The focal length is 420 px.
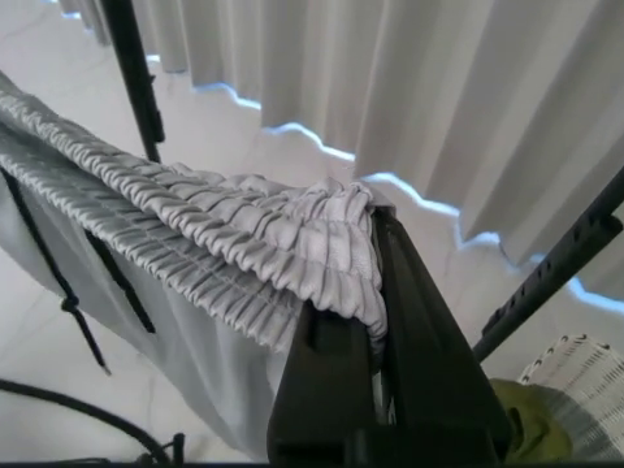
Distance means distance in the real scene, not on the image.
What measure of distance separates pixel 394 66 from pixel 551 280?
853mm

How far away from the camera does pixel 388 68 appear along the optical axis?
3.821ft

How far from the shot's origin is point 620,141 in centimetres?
88.6

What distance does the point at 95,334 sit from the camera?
1.056m

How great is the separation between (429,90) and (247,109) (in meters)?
0.761

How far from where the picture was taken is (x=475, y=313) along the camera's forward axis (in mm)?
1170

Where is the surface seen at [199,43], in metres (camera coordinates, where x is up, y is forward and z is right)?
(0.717, 1.586, -0.422)

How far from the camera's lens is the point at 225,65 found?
1.642 m

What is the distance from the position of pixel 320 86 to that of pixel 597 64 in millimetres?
807

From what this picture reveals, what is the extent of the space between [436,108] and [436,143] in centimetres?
10.9

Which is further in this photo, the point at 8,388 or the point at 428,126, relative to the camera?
the point at 428,126

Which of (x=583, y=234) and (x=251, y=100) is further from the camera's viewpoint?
(x=251, y=100)

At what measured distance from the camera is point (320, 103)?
1.450m

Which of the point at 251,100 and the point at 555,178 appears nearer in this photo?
the point at 555,178

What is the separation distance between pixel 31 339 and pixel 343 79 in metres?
1.116

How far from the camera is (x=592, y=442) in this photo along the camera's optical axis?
72.3 cm

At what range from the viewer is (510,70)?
989 millimetres

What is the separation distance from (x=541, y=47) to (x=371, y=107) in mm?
485

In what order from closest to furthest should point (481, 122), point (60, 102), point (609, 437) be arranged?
point (609, 437), point (481, 122), point (60, 102)

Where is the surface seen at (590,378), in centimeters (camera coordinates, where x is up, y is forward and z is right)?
(-24.8, 69.2, 47.7)

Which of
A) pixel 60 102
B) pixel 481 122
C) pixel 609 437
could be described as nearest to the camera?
pixel 609 437

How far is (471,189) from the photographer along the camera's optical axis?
126.6cm

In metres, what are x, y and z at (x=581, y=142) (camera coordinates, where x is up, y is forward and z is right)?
(0.216, 0.959, 0.637)
